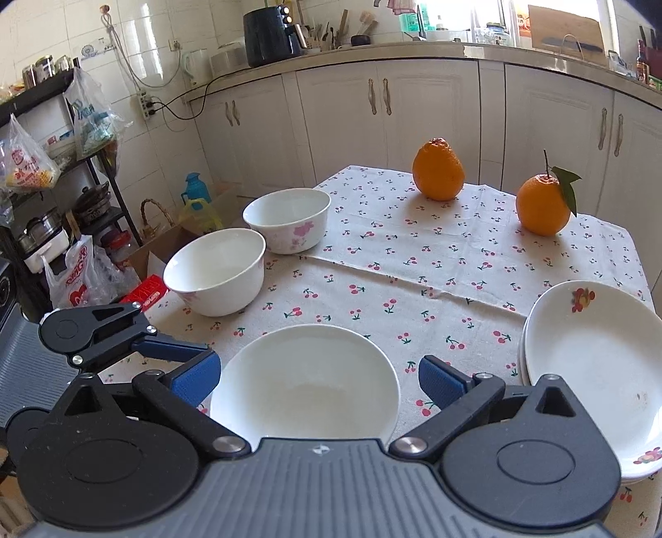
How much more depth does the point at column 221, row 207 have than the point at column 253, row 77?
0.52 m.
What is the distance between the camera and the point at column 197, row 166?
1.73 m.
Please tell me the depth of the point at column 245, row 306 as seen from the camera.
0.31 m.
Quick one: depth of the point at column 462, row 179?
0.40 m.
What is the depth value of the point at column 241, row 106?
1.35 m.
